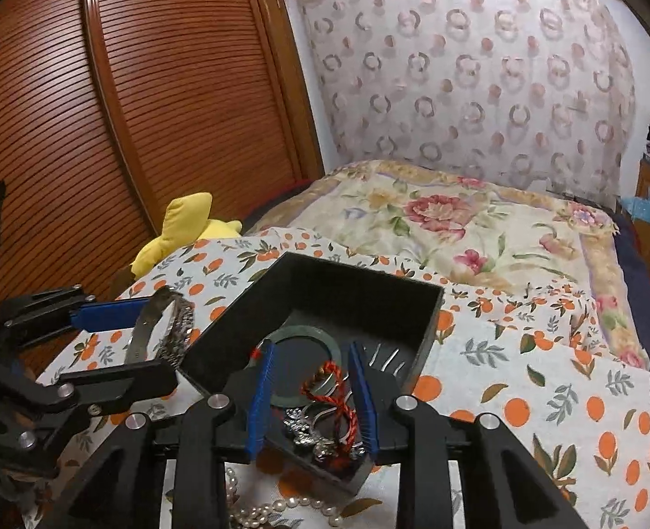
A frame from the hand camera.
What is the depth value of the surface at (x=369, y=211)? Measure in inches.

~39.1 in

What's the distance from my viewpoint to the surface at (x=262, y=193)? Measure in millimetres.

~1125 mm

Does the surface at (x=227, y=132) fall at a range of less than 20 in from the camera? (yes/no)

no

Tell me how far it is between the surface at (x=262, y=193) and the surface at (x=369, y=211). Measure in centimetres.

~45.3 cm

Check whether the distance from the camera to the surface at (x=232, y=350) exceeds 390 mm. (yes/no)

no

